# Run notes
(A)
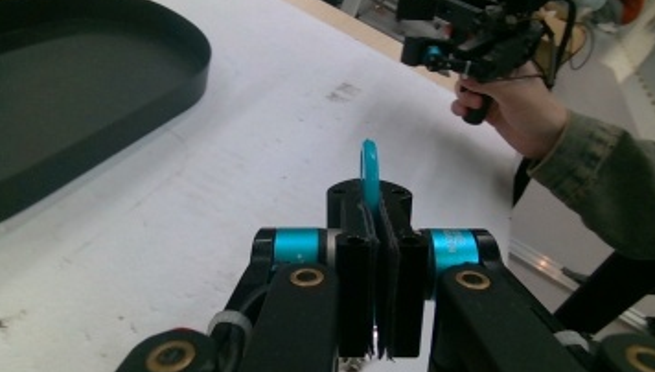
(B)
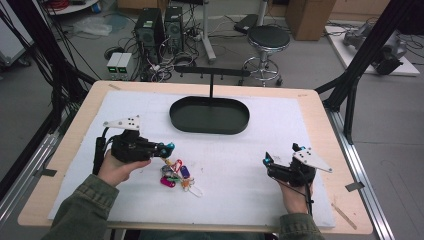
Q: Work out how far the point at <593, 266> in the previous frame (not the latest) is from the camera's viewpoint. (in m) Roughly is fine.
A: 1.40
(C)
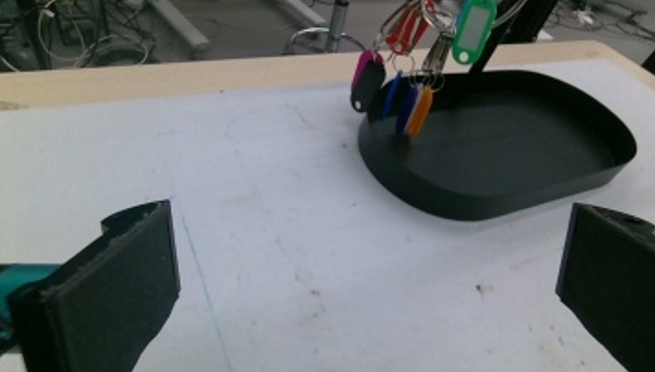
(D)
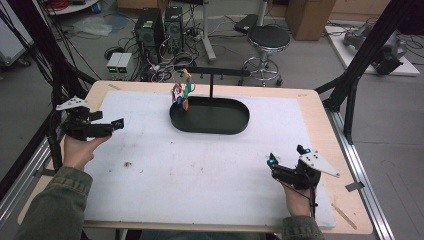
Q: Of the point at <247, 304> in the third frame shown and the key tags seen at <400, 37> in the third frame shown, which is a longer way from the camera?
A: key tags seen at <400, 37> in the third frame shown
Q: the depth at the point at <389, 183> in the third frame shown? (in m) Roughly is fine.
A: 0.31
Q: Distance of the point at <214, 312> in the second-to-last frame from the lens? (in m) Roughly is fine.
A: 0.22
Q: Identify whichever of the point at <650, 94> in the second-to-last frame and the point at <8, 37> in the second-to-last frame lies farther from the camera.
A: point at <8, 37> in the second-to-last frame
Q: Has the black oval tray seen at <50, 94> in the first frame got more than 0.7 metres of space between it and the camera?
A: No
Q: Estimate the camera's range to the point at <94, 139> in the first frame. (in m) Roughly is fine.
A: 0.25
